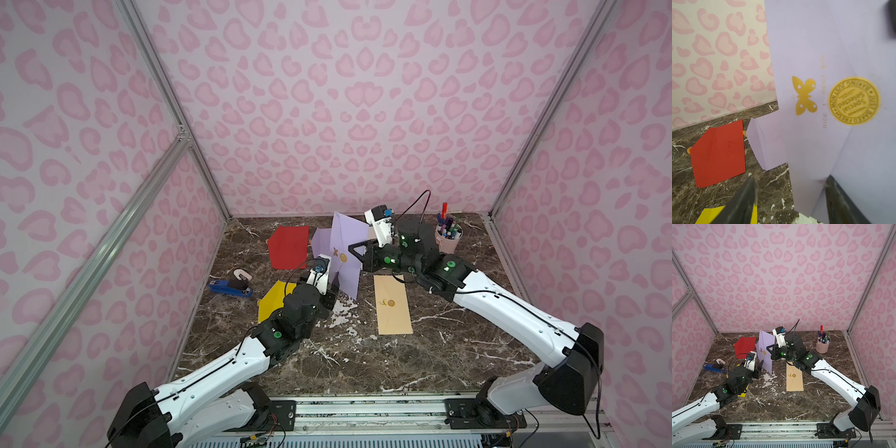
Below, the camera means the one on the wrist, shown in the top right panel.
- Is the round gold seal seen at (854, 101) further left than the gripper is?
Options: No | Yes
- No
